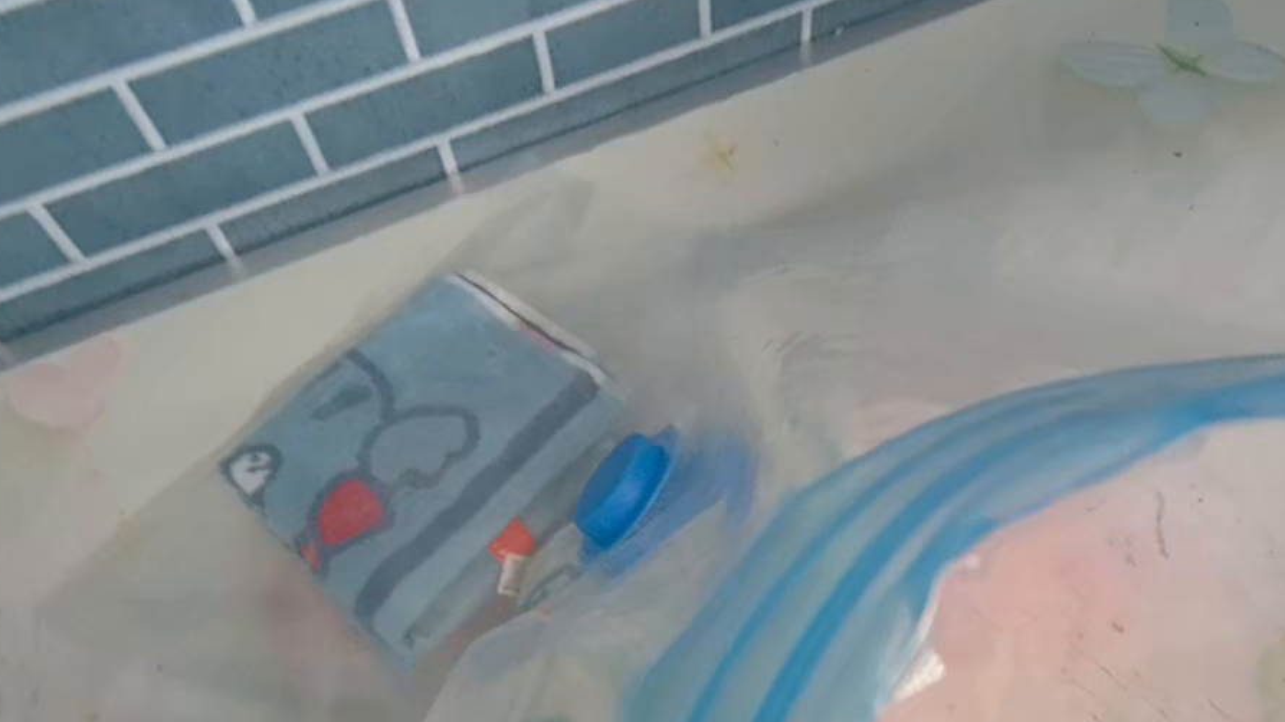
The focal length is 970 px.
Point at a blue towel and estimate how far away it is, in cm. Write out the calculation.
Pixel: (397, 462)
Edges: (311, 568), (569, 339)
Size in pixels = √((569 - 311)² + (568 - 339)²) = 345 px
Actual size ≈ 14.4 cm
Distance = focal length · actual size / size in pixels = 970 · 14.4 / 345 = 40.5 cm
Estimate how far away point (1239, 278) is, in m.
0.445
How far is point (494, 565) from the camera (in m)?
0.397
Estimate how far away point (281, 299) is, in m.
0.467
